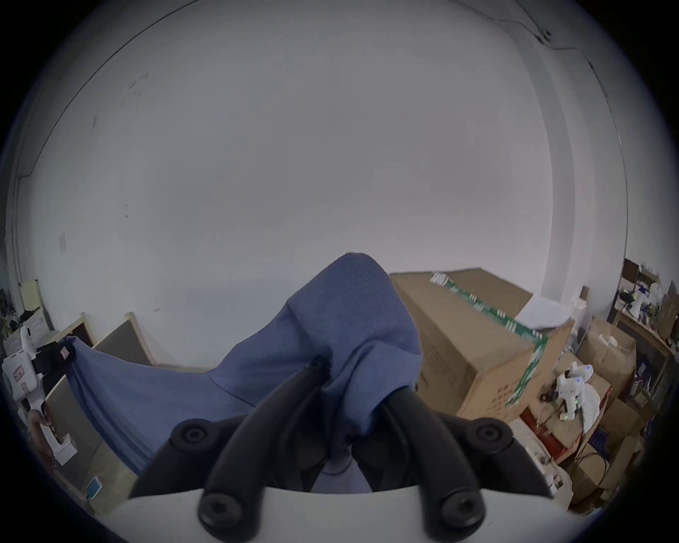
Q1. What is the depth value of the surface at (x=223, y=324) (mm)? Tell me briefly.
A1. 874 mm from the camera.

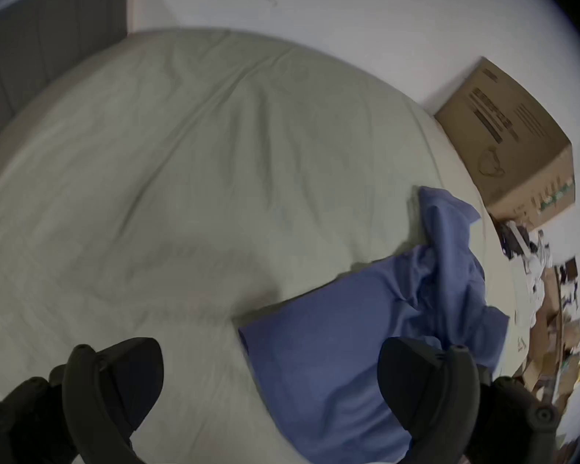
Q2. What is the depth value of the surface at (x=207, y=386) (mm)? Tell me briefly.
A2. 116 mm from the camera.

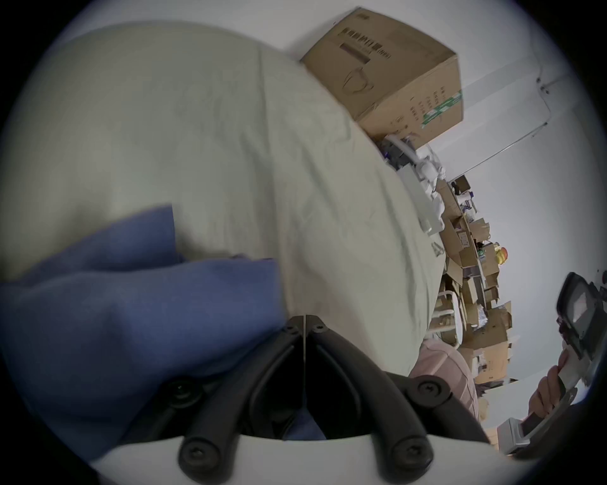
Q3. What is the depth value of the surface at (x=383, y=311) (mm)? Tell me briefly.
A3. 184 mm from the camera.

